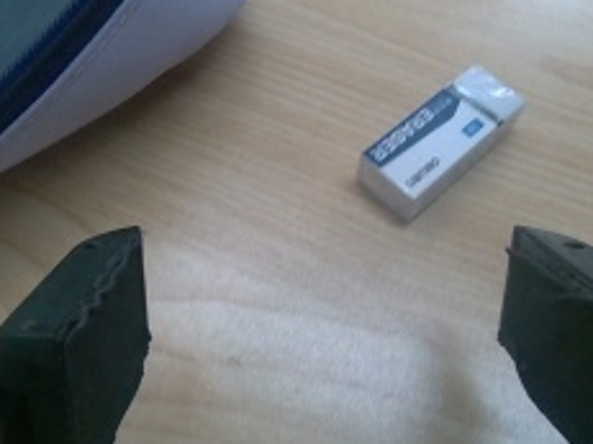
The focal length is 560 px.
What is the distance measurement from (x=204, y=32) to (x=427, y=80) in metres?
0.063

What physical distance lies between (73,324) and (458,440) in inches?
3.29

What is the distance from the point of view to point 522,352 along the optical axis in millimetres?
92

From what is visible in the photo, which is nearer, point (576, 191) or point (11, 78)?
point (11, 78)

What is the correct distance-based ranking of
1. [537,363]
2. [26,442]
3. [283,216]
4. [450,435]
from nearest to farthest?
[26,442]
[537,363]
[450,435]
[283,216]

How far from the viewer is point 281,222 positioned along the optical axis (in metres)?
0.137

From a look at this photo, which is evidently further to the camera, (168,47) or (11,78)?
(168,47)

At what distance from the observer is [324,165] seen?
0.145 metres

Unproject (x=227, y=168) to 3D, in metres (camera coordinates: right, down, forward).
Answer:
(-0.018, -0.014, 0.145)

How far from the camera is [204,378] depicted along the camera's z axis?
0.119m

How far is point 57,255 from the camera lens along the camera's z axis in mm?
133

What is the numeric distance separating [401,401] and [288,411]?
0.024 metres

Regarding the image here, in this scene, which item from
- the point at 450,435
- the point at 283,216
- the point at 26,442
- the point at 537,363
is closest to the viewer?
the point at 26,442

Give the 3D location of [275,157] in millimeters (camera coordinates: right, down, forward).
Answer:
(-5, -17, 146)

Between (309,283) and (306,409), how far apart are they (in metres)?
0.028

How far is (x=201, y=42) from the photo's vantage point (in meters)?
0.139

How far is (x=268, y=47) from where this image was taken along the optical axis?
0.540 ft

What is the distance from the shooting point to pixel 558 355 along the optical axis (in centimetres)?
8.2

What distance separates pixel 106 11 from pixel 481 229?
97mm

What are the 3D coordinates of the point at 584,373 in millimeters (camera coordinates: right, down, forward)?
(39, 21, 77)

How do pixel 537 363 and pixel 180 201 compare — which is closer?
pixel 537 363

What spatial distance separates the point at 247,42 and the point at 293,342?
0.301 feet

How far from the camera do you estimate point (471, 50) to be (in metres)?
0.164
